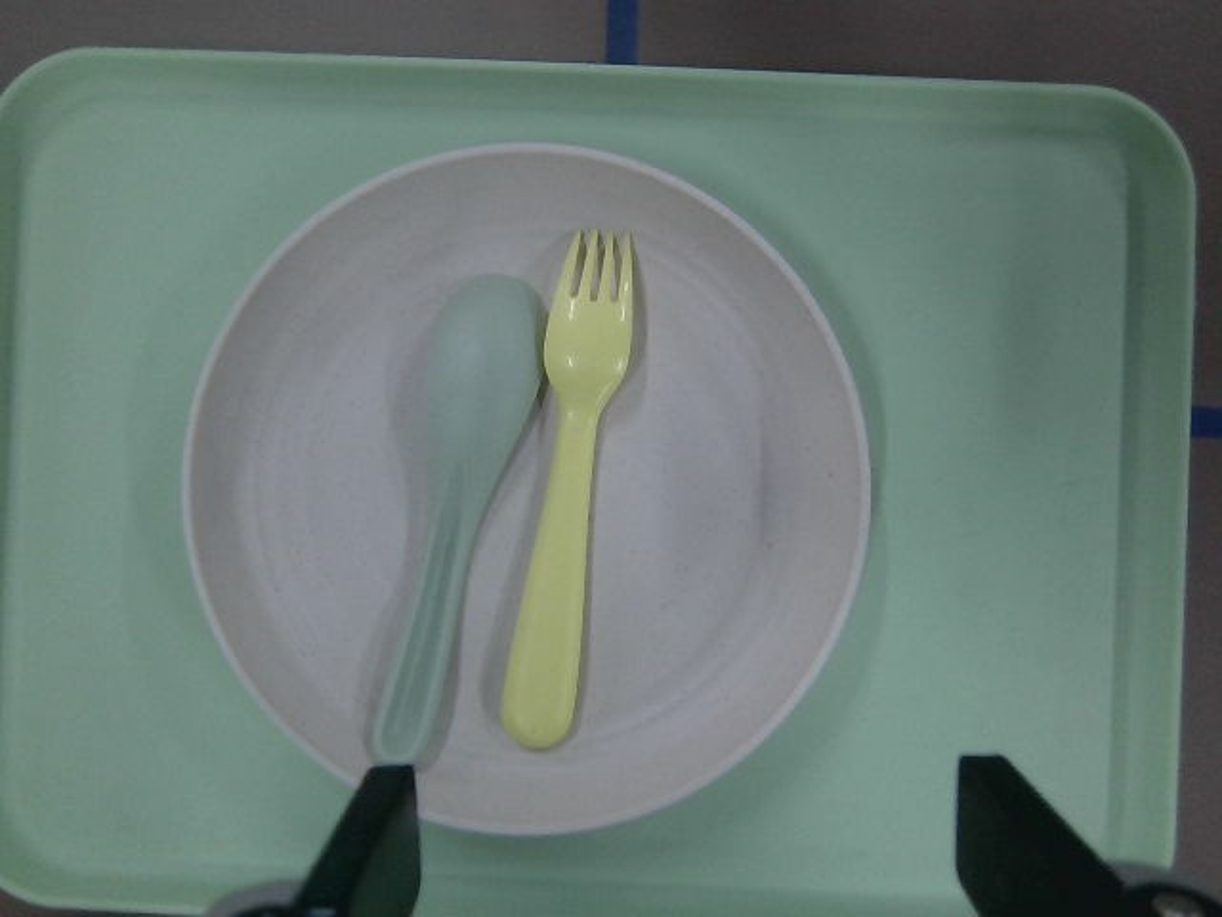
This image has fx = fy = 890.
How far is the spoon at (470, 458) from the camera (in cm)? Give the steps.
Real span ≈ 14.7 cm
Edge pixels: (428, 743), (497, 276)
Span in the image = √((497 - 428)² + (743 - 276)²) = 472 px
Depth = focal length · real span / span in the image = 890 · 14.7 / 472 = 27.7 cm
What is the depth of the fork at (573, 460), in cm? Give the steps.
Real span ≈ 16.2 cm
Edge pixels: (540, 747), (600, 231)
Span in the image = √((600 - 540)² + (747 - 231)²) = 519 px
Depth = focal length · real span / span in the image = 890 · 16.2 / 519 = 27.8 cm
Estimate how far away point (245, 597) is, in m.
0.270
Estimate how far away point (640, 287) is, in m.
0.278
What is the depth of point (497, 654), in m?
0.281
